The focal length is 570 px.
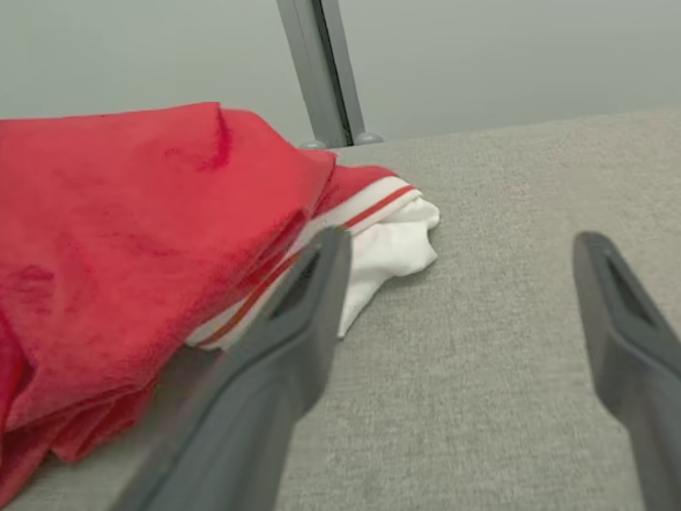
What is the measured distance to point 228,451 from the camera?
2.75 inches

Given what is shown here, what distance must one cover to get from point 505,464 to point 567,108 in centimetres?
55.3

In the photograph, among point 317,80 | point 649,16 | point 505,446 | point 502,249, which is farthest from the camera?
point 317,80

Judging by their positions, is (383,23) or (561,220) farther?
(383,23)

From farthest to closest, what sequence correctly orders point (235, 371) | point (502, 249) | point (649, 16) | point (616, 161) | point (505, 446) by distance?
1. point (649, 16)
2. point (616, 161)
3. point (502, 249)
4. point (505, 446)
5. point (235, 371)

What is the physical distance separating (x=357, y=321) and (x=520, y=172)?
0.473 feet

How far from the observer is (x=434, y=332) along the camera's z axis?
0.741 feet

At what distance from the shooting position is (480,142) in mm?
374

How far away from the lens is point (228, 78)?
67.6cm

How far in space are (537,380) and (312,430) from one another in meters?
0.080

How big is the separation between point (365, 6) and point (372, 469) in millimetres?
535

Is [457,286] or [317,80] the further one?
[317,80]

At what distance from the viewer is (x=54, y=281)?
0.642ft

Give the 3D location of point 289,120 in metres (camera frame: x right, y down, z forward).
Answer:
(-0.059, -0.161, 0.696)

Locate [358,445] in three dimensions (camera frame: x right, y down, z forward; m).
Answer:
(0.007, 0.063, 0.195)

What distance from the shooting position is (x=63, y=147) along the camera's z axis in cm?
22.6

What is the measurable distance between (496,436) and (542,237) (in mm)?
110

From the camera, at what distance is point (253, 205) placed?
0.667 ft

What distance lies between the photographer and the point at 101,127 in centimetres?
23.6

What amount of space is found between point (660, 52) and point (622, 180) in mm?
394

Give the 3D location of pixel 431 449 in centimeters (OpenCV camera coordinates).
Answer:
(3.0, 6.3, 18.6)

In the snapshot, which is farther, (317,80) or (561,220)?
(317,80)

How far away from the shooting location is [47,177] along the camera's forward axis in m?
0.217
